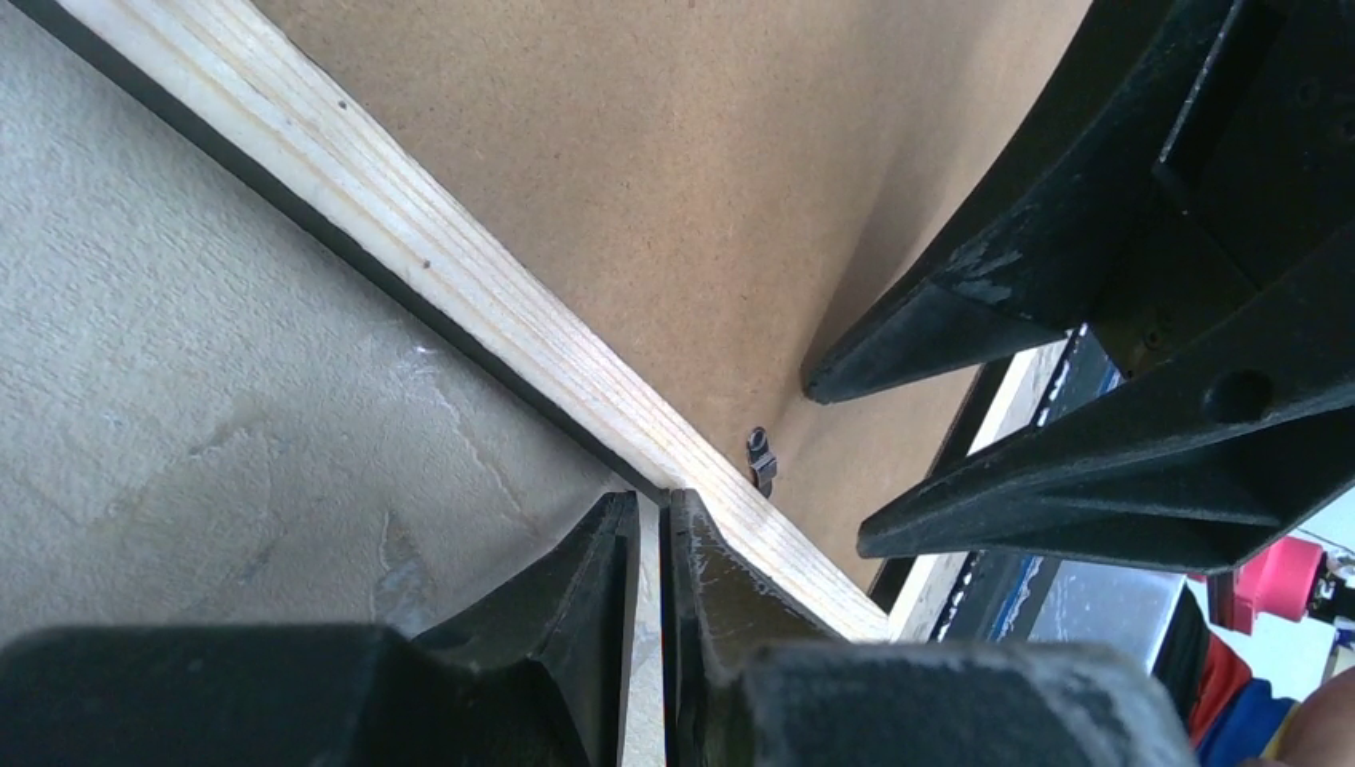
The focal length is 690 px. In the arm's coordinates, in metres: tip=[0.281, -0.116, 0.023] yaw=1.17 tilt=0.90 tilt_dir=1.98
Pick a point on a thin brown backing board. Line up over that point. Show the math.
Thin brown backing board: pixel (718, 158)
Where the gripper would land: (649, 504)
Offset right in the image ≈ 0.022 m
Offset up in the image ≈ 0.073 m
Image right, in the arm's axes = (cos(yaw), sin(yaw)) = (cos(1.17), sin(1.17)) = (0.390, 0.921)
Image up, in the arm's axes = (-sin(yaw), cos(yaw)) = (-0.921, 0.390)
Move = offset right × image right + offset up × image up = 0.022 × (0.390, 0.921) + 0.073 × (-0.921, 0.390) = (-0.059, 0.049) m
New position = tip + move = (0.281, -0.116) + (-0.059, 0.049) = (0.222, -0.067) m
Length of the move = √((-0.059)² + 0.049²) = 0.077 m
Lined up already (within 0.02 m)? 0.077 ≥ 0.02, so no
